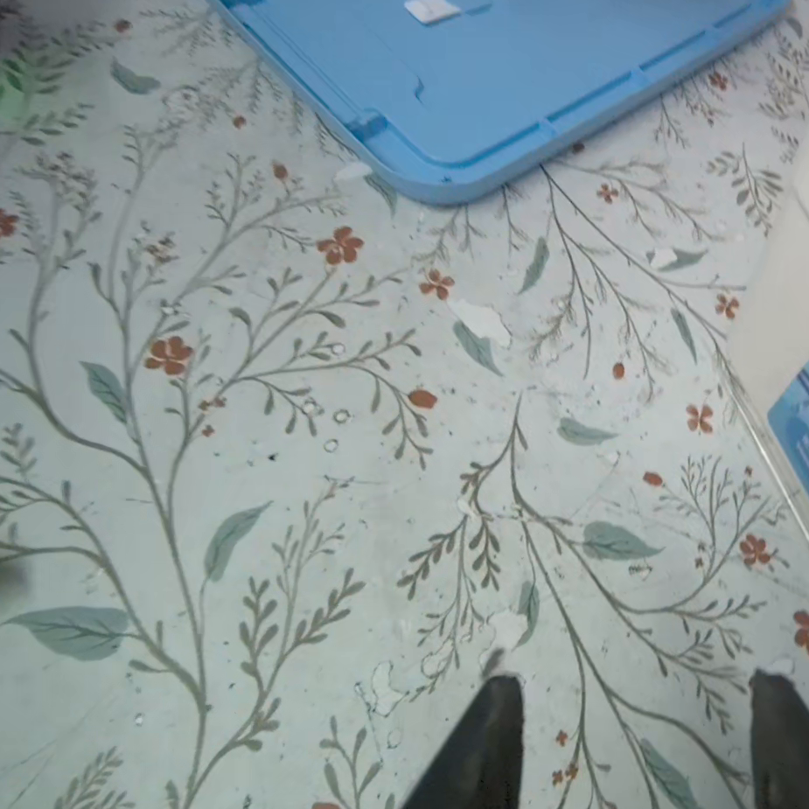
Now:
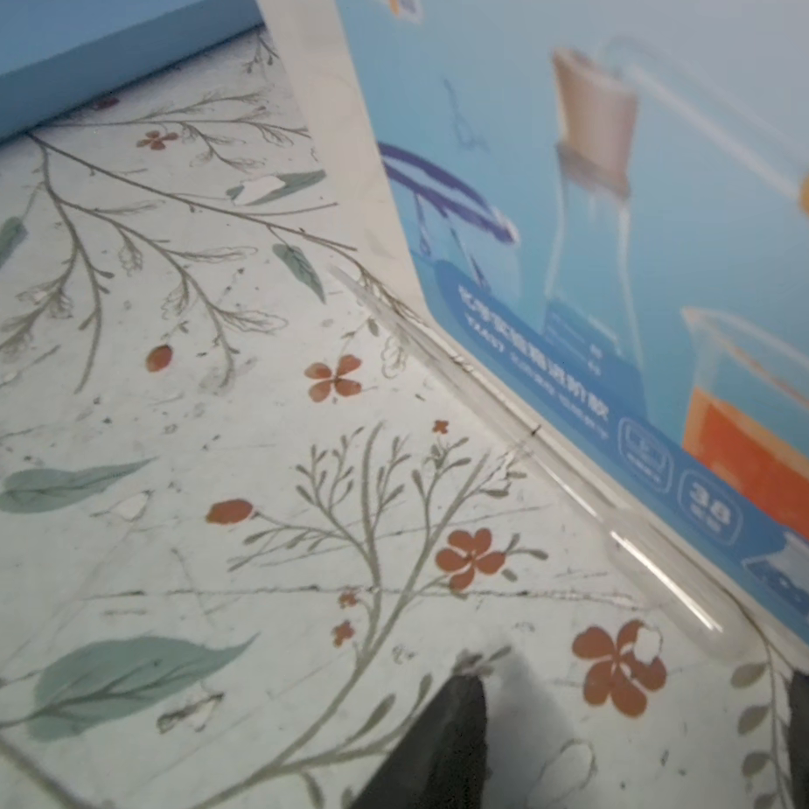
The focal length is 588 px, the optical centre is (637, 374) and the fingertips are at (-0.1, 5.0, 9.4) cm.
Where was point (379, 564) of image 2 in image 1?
[715, 536]
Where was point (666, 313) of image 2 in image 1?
out of view
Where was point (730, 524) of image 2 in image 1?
out of view
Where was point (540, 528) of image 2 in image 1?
[788, 550]
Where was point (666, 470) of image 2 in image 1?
out of view
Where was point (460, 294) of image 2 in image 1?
[803, 437]
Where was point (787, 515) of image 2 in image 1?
out of view
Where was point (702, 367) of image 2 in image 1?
out of view
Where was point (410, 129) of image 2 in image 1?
out of view
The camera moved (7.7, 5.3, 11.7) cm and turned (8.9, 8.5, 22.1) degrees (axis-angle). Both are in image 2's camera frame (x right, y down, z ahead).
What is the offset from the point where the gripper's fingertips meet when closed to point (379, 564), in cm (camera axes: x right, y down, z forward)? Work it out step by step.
Same point in image 1: (715, 536)
Lens distortion: small
Without the rotation = (715, 536) rotated by (-8.9, -8.5, -22.1) degrees = (706, 607)
Disparity in x = 706 - 379 = 327 px
Pixels from centre = 706 - 637 = 69 px
Depth = (focal length × move right - pixels from centre × move ahead) / disparity = (588 × 7.7 - 69 × 11.7) / 327 = (4527.6 - 807.3) / 327 = 3720.3 / 327 = 11.4 cm
Right of the camera ≈ -5.0 cm
Down from the camera ≈ 3.5 cm
Offset = (right, down, depth) - fingertips = (-5.0, 3.5, 11.4) - (-0.1, 5.0, 9.4) = (-4.9, -1.5, 2.0) cm
Between the fingers? no
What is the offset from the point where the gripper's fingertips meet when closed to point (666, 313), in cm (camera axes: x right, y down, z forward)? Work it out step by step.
Same point in image 1: out of view, so can't triangulate
Depth ≈ 7.5 cm
Right of the camera = (x - centre x) × depth / focal length = (666 - 637) × 7.5 / 588 = 0.4 cm
Down from the camera = (y - centre y) × depth / focal length = (313 - 374) × 7.5 / 588 = -0.8 cm
Offset = (right, down, depth) - fingertips = (0.4, -0.8, 7.5) - (-0.1, 5.0, 9.4) = (0.5, -5.8, -1.9) cm
Between the fingers? no
